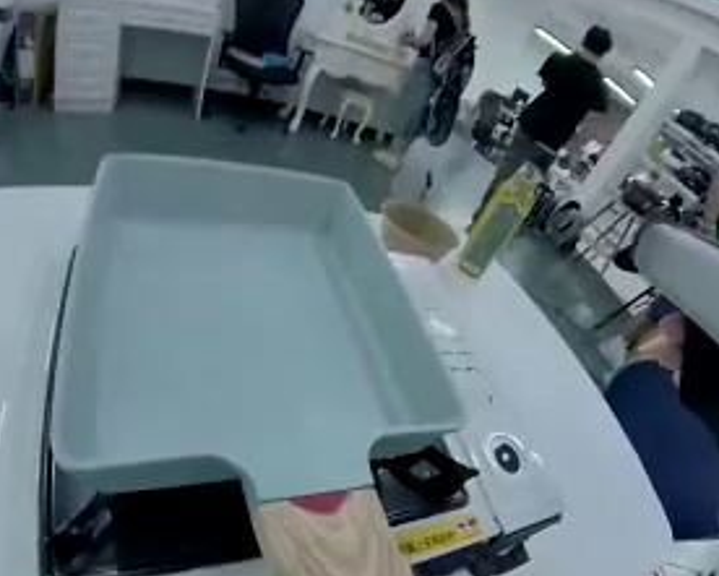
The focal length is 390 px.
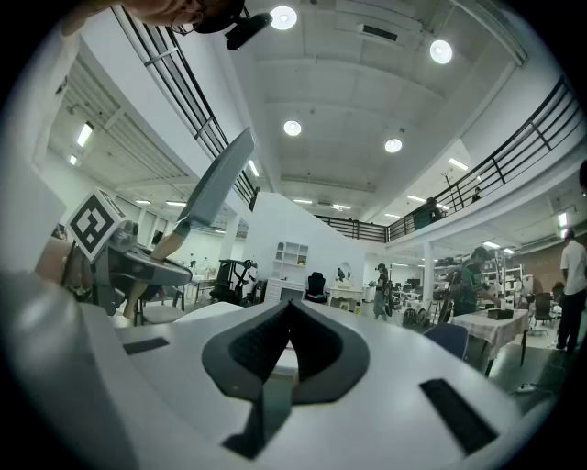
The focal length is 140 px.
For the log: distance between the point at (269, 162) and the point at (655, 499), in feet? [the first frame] 8.6 feet
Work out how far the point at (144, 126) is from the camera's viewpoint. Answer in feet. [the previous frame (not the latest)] 8.0 feet
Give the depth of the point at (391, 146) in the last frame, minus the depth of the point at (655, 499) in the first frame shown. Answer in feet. 9.1 feet
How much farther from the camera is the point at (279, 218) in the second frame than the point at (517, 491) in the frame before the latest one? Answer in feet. 14.1 feet
